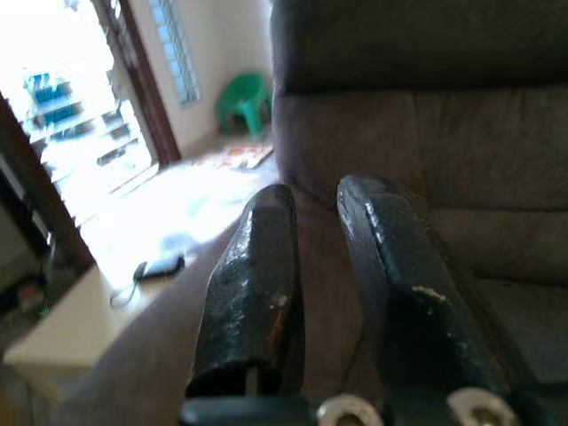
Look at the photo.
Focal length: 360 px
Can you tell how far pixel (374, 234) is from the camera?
6.6 centimetres
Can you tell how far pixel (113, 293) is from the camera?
88.2 centimetres
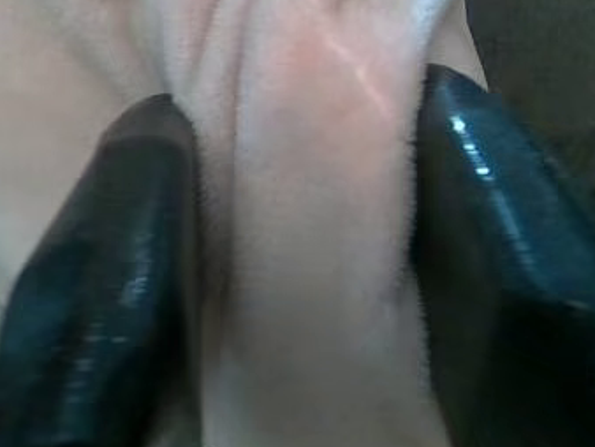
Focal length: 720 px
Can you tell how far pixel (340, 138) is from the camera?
7.6 centimetres
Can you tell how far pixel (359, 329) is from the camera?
8.2 centimetres
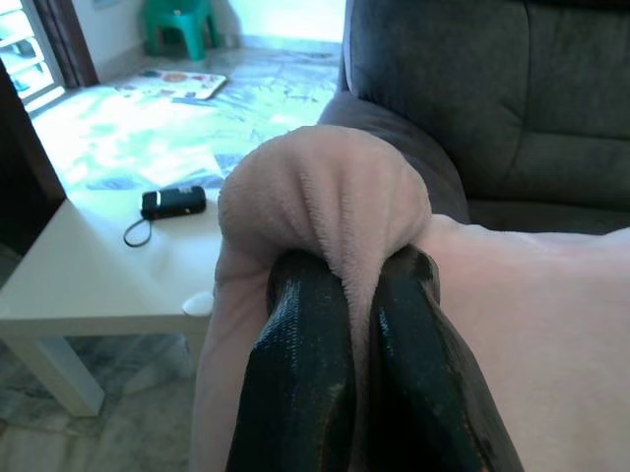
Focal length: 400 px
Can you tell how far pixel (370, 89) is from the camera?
70.5 centimetres
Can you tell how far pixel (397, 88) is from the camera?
67.6 centimetres
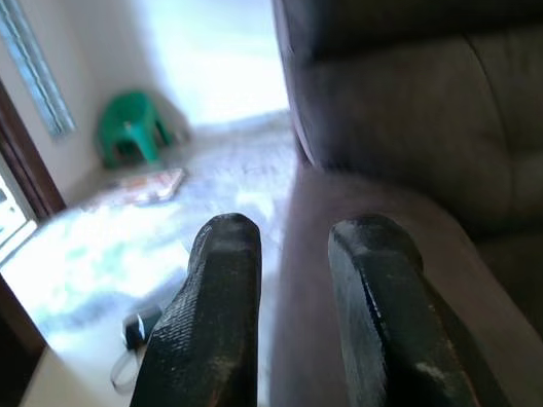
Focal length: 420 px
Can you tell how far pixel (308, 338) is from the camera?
38.7 centimetres
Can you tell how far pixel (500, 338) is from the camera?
37.6 centimetres
